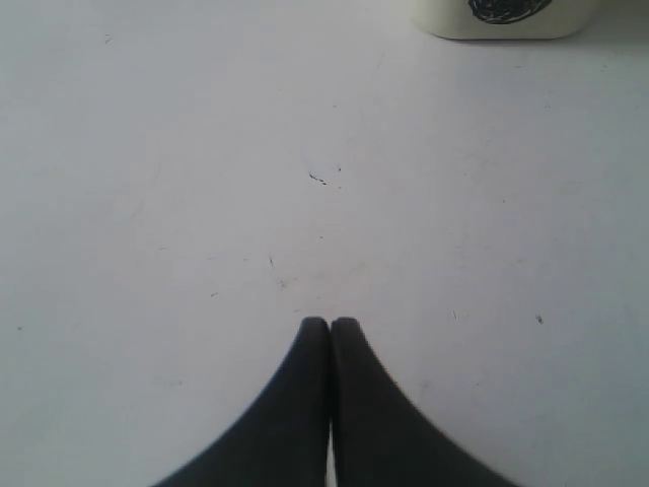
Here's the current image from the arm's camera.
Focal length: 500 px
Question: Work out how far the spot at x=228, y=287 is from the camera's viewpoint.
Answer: The camera is 27.6cm from the spot at x=228, y=287.

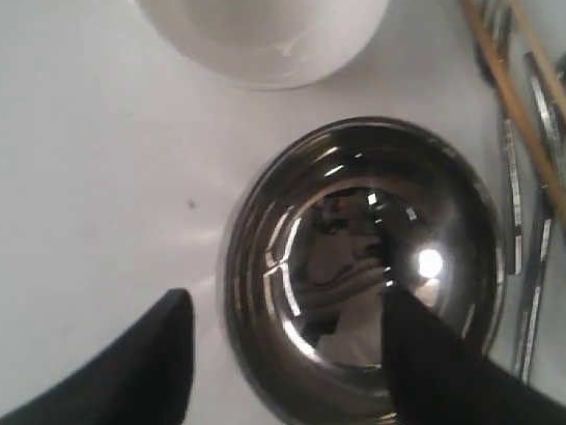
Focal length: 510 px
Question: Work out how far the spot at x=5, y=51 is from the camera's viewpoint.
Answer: The camera is 21.6cm from the spot at x=5, y=51.

